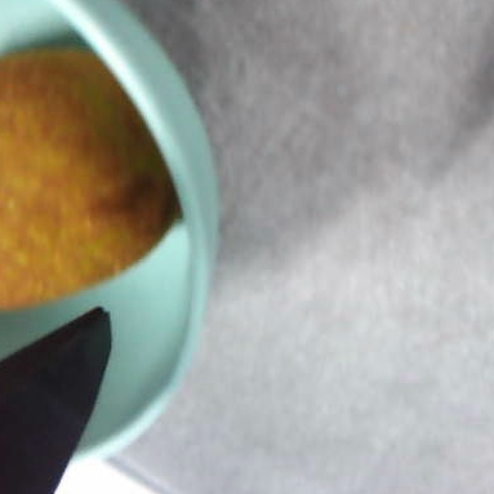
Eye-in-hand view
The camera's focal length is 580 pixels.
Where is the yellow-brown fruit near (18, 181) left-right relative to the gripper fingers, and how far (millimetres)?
57 millimetres to the left
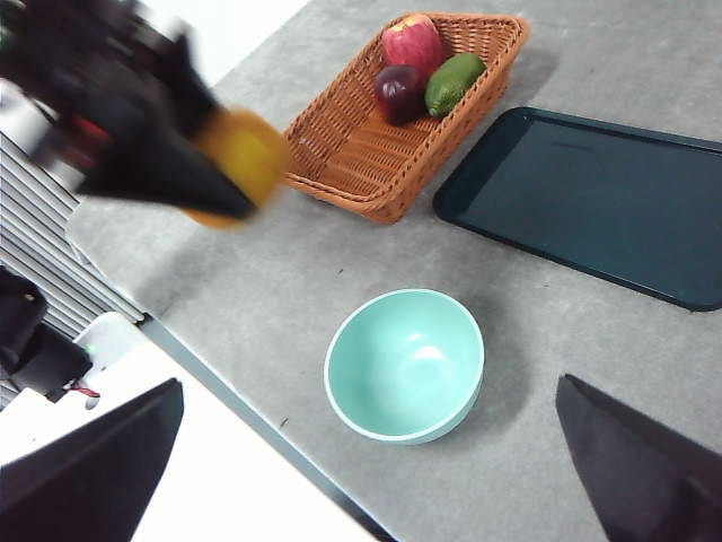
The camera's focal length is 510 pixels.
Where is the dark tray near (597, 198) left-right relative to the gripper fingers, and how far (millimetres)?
201 millimetres to the right
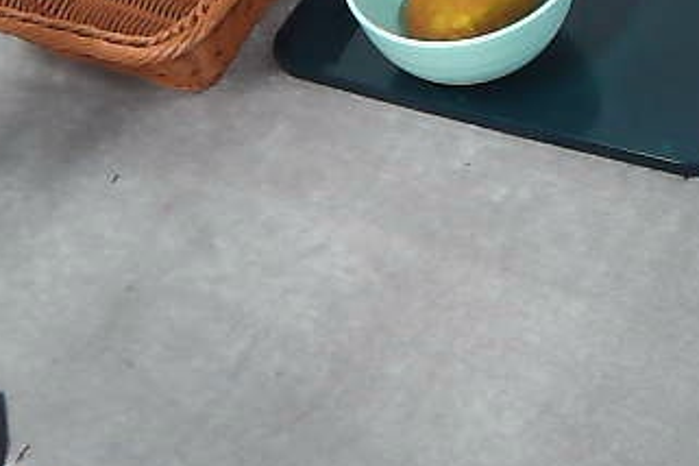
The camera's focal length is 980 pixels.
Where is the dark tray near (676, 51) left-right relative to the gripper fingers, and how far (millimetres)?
156 millimetres to the right
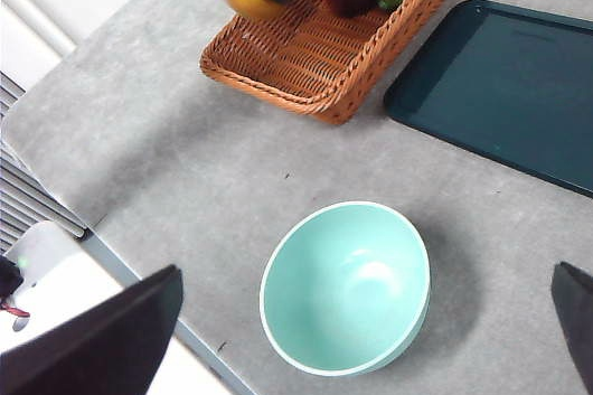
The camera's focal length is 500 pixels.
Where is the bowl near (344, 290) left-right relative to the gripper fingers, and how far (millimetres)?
18 millimetres to the left
